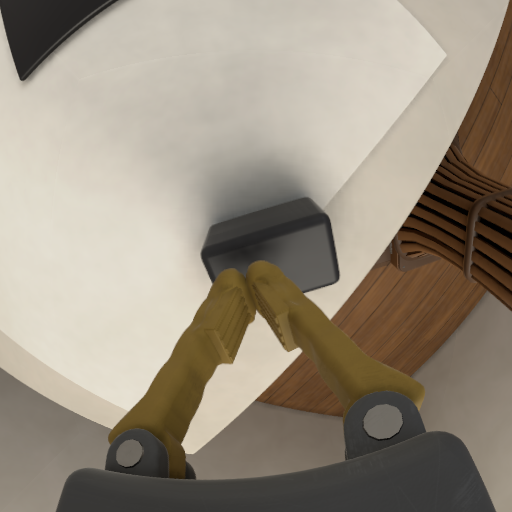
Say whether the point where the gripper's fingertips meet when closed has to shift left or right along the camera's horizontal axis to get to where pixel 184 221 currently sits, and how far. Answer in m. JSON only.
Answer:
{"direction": "left", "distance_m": 0.051}

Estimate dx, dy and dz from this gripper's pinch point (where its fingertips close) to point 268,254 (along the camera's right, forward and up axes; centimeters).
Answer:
(1.0, 1.5, 1.7)

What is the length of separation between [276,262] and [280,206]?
0.045 meters

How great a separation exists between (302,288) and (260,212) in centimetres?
5.9

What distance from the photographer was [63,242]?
7.53 inches

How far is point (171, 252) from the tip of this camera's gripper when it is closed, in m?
0.094

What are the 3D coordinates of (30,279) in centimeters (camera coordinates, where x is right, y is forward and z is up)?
(-24.1, 20.6, -2.5)

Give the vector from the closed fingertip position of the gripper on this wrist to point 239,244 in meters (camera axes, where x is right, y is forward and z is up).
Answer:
(-0.007, 0.012, 0.023)

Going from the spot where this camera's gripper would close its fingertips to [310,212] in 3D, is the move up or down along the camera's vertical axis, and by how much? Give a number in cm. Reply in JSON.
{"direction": "up", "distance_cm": 4.2}

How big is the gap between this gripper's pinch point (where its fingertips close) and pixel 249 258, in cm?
2.1

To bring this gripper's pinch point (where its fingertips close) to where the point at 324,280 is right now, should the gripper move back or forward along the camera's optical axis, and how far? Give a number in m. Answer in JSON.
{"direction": "forward", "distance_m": 0.024}

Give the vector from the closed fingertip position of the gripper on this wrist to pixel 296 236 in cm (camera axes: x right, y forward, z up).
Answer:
(2.5, 1.0, 2.7)

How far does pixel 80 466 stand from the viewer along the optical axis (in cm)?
64.5

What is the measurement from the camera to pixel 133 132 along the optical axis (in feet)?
0.519

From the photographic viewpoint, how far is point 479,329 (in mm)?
1161

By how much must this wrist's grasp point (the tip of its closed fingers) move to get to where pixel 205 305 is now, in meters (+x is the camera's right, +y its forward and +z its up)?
(-0.020, -0.022, -0.006)

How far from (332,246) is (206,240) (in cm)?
7.7

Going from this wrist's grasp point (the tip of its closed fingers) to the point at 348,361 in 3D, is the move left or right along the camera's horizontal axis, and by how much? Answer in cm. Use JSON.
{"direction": "right", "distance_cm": 2.8}

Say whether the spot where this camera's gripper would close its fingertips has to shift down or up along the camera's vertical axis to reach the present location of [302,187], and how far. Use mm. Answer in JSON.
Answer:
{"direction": "up", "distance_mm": 66}

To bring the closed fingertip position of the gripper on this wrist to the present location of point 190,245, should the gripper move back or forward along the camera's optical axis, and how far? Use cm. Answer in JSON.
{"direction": "forward", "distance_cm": 6.4}
